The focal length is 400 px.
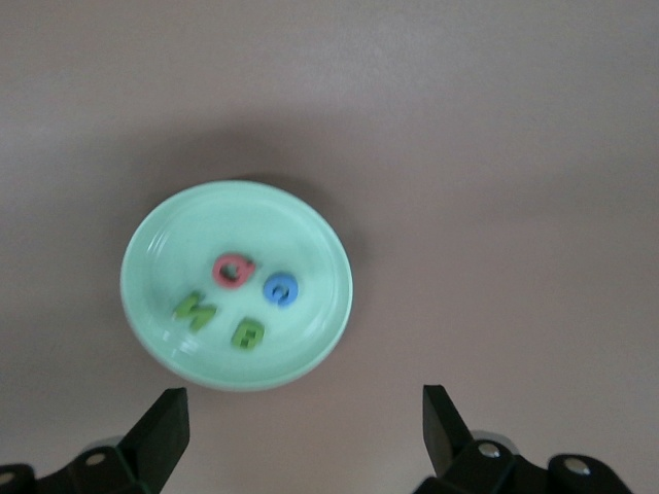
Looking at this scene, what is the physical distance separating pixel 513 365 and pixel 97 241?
427mm

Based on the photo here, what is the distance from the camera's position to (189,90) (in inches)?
12.32

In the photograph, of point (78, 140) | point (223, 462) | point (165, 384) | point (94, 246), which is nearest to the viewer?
point (78, 140)

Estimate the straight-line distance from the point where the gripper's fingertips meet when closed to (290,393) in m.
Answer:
0.272

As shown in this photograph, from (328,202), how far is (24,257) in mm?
275

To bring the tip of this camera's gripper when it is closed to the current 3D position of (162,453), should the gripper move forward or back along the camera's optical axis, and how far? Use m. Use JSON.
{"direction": "back", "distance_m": 0.038}

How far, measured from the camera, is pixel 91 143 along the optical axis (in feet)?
1.055

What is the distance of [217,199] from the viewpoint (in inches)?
13.19

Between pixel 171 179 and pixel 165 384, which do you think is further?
pixel 165 384

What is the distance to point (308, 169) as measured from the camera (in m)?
0.340

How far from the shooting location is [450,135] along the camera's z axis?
1.104ft

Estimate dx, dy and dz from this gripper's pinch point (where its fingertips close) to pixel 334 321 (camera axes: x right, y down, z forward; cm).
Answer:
(1.3, 0.8, 20.8)

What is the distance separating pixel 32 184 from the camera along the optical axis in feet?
1.081

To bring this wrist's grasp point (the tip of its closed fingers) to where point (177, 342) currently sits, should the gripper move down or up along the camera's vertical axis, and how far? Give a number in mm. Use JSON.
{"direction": "down", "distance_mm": 28}

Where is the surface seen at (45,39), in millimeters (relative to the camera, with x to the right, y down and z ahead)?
(-213, -156, 295)

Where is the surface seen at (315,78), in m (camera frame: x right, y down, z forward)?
(-0.013, -0.135, 0.315)

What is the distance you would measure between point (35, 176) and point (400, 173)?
0.305 metres

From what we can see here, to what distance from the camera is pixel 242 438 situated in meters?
0.433

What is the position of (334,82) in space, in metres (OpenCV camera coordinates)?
(0.002, -0.132, 0.317)

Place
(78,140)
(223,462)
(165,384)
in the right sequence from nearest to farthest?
(78,140) < (165,384) < (223,462)

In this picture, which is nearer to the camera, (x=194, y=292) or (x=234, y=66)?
(x=234, y=66)

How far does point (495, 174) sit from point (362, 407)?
0.273 meters

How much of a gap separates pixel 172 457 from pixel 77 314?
302mm

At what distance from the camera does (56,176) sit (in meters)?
0.329

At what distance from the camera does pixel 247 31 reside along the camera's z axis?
30.1 cm

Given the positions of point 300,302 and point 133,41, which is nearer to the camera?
point 133,41

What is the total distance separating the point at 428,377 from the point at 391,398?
4.6 cm
